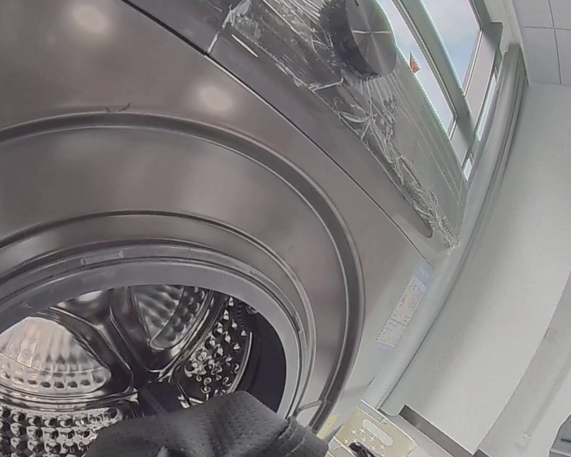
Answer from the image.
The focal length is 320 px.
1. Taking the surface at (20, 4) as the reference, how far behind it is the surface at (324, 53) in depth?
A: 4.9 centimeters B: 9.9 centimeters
B
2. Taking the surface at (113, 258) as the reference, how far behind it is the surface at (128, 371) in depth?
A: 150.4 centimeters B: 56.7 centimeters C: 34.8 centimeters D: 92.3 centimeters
C
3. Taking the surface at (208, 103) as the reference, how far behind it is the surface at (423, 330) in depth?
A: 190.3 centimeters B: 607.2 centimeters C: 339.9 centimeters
A
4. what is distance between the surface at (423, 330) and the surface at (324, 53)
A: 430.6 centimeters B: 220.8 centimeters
B
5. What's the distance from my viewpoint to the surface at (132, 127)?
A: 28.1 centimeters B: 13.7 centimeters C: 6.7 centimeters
B
